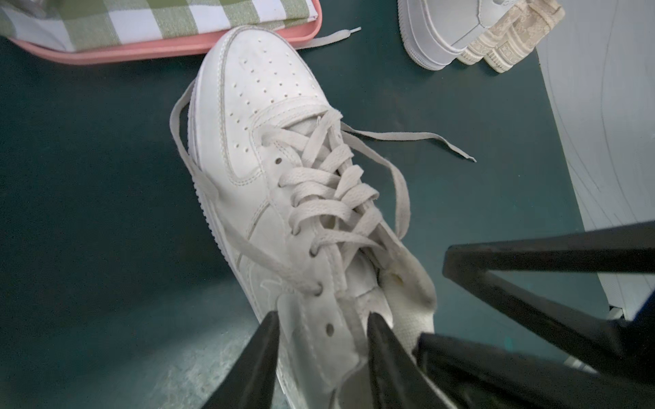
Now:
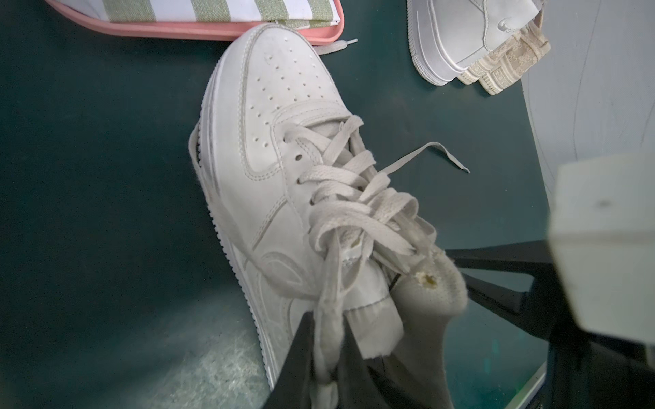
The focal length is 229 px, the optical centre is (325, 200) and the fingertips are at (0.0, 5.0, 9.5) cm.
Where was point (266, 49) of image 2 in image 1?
[240, 53]
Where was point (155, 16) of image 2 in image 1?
[119, 39]
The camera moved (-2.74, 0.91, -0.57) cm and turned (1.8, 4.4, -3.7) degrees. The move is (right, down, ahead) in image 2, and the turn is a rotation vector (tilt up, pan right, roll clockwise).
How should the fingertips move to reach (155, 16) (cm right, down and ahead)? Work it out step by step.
Match in image 1: (119, 39)
Lens distortion: small
Corrected for the turn = (119, 39) rotated by (-1.8, -4.4, 3.7) degrees = (102, 24)
Shift in x = 102 - 155 = -53 px
Pixels from centre = 102 - 325 = -223 px
Depth = (focal length * move right - pixels from centre * move ahead) / shift = (229 * (-2.74) - (-223) * (-0.57)) / (-53) = (-627.46 - 127.11) / (-53) = -754.57 / (-53) = 14.2 cm
Right of the camera: about -10.6 cm
Down from the camera: about -10.7 cm
From the fingertips = (right, down, depth) - fingertips = (-10.6, -10.7, 14.2) - (0.0, 5.0, 9.5) = (-10.6, -15.7, 4.7) cm
Between the fingers? no
